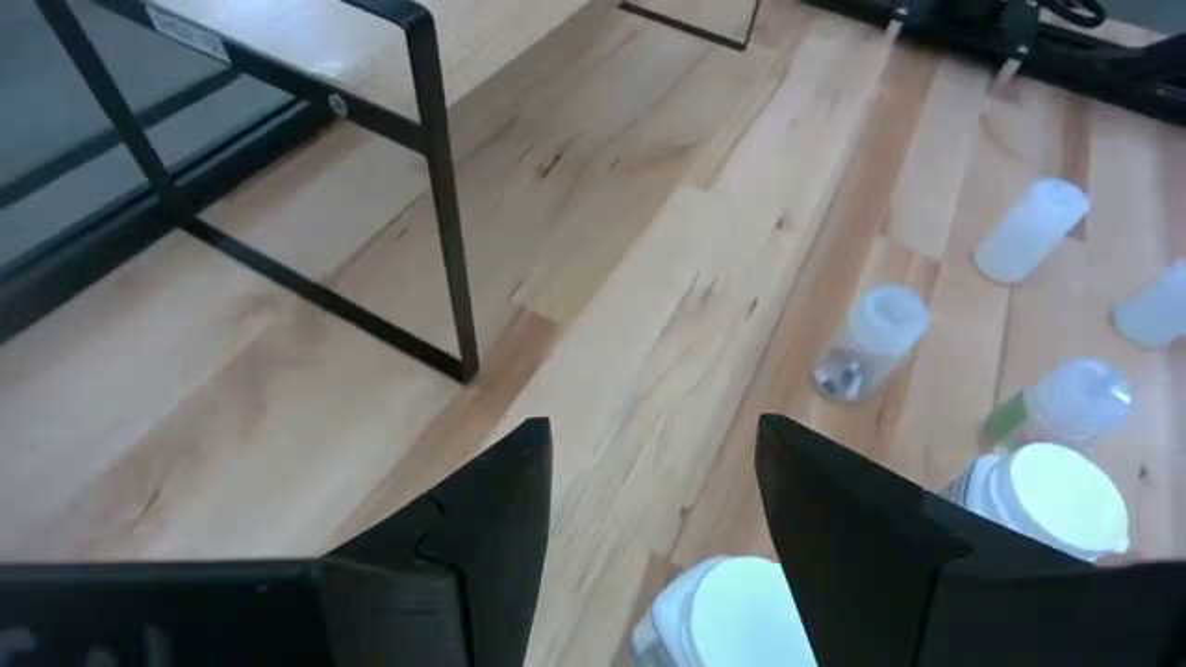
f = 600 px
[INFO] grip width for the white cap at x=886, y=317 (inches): 1.2
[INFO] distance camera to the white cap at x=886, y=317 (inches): 10.9
